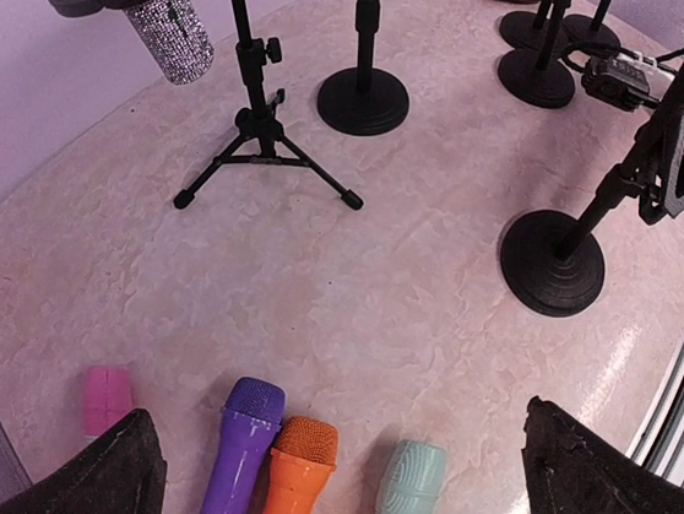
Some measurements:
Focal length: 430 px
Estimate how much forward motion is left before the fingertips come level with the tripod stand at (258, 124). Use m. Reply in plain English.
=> About 0.333 metres.
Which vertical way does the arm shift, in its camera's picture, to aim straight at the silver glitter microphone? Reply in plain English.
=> It's up.
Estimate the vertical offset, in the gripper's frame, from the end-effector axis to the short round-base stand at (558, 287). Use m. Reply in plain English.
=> The gripper should go 0.130 metres down.
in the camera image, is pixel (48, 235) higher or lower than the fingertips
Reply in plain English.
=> Pixel (48, 235) is higher in the camera image.
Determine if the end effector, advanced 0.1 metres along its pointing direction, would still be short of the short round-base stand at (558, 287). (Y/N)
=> Y
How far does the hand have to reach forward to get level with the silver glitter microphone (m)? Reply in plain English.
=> It's 0.192 metres.
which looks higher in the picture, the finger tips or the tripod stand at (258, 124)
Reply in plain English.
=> In the picture, the tripod stand at (258, 124) appears higher than the finger tips.
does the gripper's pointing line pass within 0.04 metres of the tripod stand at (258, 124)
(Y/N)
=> N
